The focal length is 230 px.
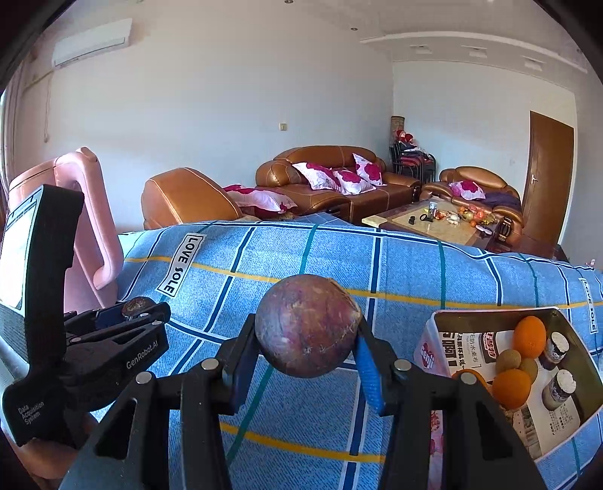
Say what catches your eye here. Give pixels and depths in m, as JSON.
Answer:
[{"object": "paper-lined box", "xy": [485, 320], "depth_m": 0.167}, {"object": "large round purple-brown fruit", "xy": [306, 326], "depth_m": 0.091}, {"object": "coffee table", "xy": [425, 226], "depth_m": 1.347}]

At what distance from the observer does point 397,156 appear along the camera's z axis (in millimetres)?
3363

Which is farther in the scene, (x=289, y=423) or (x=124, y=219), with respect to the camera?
(x=124, y=219)

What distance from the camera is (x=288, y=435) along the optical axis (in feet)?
0.411

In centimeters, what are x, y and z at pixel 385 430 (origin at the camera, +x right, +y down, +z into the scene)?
(5.8, 12.1, 12.4)

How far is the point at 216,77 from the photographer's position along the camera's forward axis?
161.7cm

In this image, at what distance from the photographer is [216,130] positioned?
1882 mm

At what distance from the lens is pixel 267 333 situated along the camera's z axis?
0.094 meters

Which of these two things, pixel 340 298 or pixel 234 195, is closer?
pixel 340 298

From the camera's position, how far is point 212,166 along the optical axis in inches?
79.30

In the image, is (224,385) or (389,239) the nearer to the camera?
(224,385)

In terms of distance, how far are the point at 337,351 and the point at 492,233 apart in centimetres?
187.2

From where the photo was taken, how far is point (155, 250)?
0.966 feet

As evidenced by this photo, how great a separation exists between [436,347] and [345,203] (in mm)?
1964

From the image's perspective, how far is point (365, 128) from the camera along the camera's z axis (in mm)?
3167

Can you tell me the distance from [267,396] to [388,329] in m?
0.128

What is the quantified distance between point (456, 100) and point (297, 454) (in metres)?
4.577

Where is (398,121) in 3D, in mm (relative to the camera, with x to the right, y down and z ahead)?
(1760, -2582, 3501)
